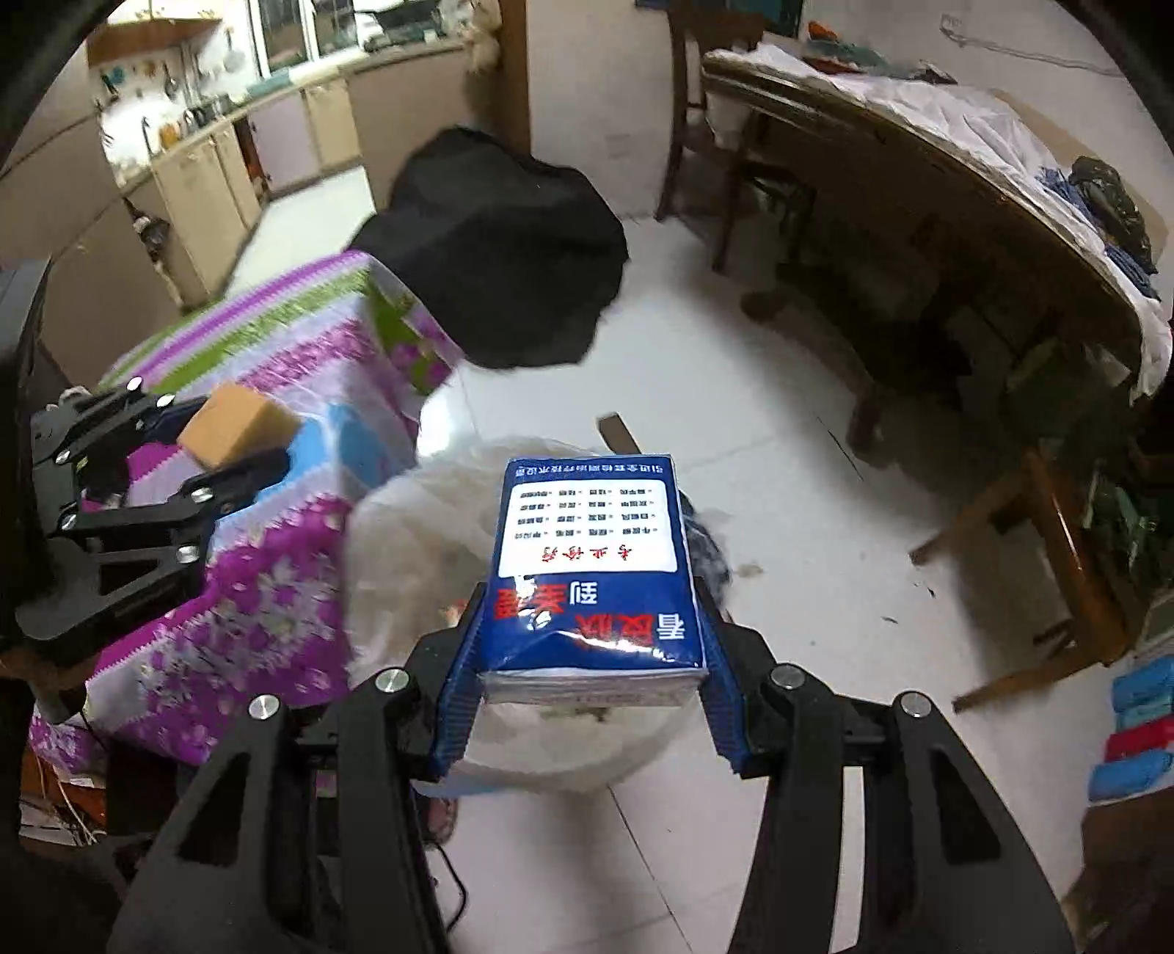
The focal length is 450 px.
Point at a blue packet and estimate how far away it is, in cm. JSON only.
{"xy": [588, 610], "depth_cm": 9.2}
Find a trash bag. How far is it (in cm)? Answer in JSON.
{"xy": [507, 243], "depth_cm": 101.9}
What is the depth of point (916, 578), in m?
0.77
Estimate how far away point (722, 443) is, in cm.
94.8
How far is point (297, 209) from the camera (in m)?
1.85
